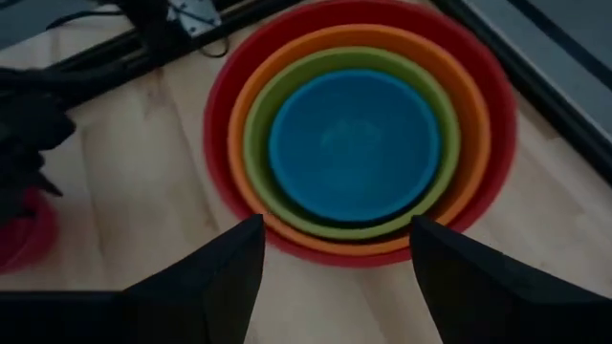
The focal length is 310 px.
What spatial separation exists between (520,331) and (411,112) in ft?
0.84

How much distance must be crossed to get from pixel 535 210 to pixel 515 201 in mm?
19

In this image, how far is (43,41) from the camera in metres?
0.51

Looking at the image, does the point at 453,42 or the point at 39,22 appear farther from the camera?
the point at 39,22

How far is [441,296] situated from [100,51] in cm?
55.4

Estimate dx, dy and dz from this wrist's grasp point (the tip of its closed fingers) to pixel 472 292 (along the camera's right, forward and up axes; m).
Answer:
(0.028, -0.038, -0.009)

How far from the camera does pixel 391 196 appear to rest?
266 mm

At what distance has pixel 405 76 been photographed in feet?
0.98

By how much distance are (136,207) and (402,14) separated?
1.202ft

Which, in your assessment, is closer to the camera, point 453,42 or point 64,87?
point 453,42

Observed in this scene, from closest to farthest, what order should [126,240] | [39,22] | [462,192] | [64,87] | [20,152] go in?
[462,192], [20,152], [126,240], [64,87], [39,22]

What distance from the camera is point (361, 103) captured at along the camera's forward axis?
0.32 metres

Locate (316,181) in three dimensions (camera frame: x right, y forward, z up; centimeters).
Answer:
(0.9, 29.5, -0.7)

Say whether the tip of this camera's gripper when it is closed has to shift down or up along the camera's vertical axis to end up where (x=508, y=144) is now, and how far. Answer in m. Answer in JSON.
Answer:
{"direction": "up", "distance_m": 0.041}

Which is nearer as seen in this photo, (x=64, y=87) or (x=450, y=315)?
(x=450, y=315)

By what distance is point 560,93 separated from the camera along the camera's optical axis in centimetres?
34.1

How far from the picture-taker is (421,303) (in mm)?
291

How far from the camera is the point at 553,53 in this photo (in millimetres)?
377

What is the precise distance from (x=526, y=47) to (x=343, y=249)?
35.8cm

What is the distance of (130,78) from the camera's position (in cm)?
45.8

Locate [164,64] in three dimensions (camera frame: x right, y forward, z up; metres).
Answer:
(-0.214, 0.462, 0.164)

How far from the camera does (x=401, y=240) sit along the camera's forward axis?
0.23m

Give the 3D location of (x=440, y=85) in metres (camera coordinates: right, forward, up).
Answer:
(0.123, 0.287, 0.082)

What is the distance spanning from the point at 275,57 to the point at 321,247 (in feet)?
0.61

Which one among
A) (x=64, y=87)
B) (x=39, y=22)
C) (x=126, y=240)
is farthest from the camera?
(x=39, y=22)

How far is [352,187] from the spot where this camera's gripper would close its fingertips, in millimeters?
187

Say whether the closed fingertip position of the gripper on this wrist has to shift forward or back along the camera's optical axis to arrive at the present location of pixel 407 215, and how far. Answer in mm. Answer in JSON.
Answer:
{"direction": "forward", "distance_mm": 132}
